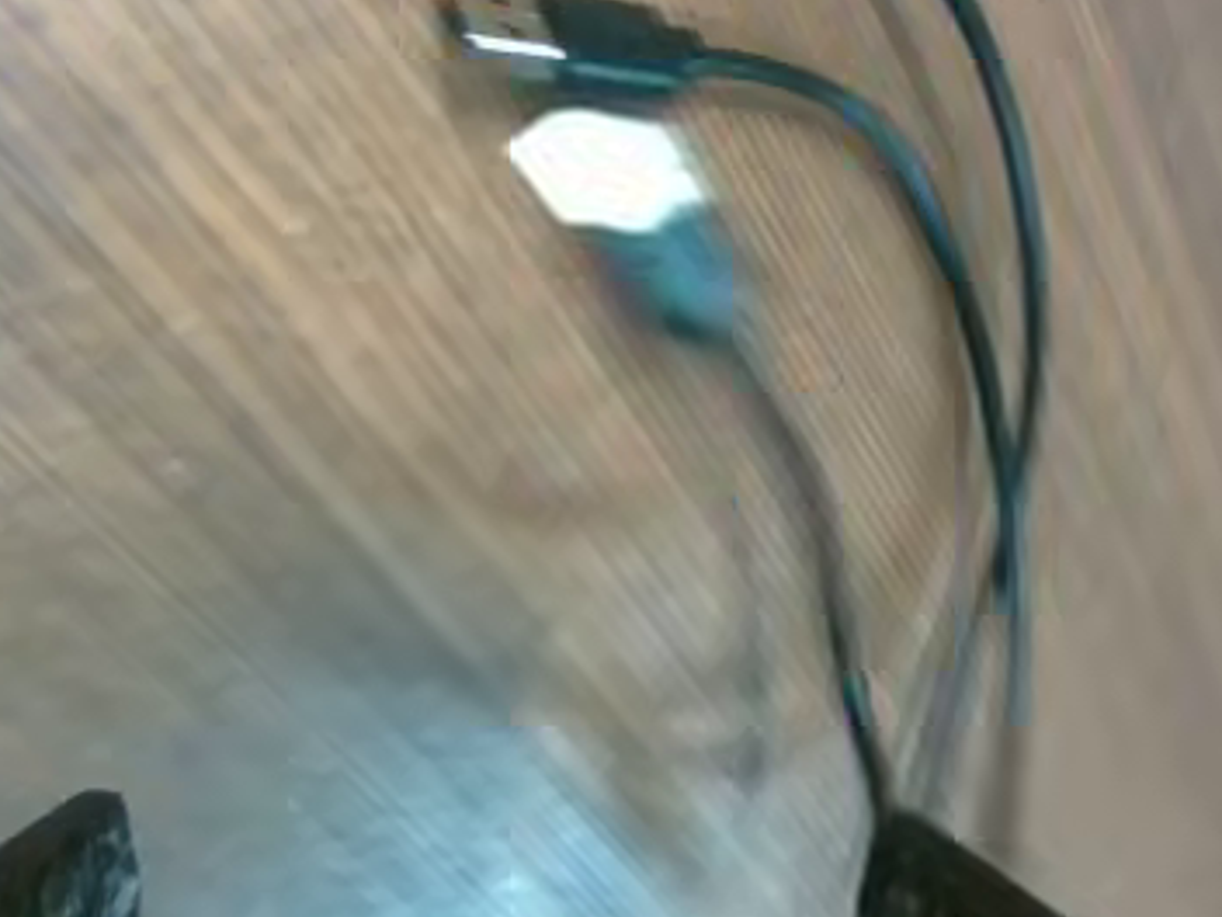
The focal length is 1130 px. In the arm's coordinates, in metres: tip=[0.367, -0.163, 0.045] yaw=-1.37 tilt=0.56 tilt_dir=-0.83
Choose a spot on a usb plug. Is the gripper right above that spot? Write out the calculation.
Usb plug: pixel (567, 29)
Going straight down, the gripper lands at: (292, 654)
Error right in the picture ≈ 0.039 m
Error up in the picture ≈ 0.080 m
Picture right, in the arm's axes = (cos(yaw), sin(yaw)) = (cos(-1.37), sin(-1.37)) = (0.199, -0.980)
Picture up, in the arm's axes = (-sin(yaw), cos(yaw)) = (0.980, 0.199)
Move = error right × picture right + error up × picture up = 0.039 × (0.199, -0.980) + 0.080 × (0.980, 0.199) = (0.086, -0.022) m
Goal = tip + move = (0.367, -0.163) + (0.086, -0.022) = (0.453, -0.185) m
Length of the move = √(0.086² + (-0.022)²) = 0.089 m
Lined up (within 0.02 m)? 0.089 ≥ 0.02, so no
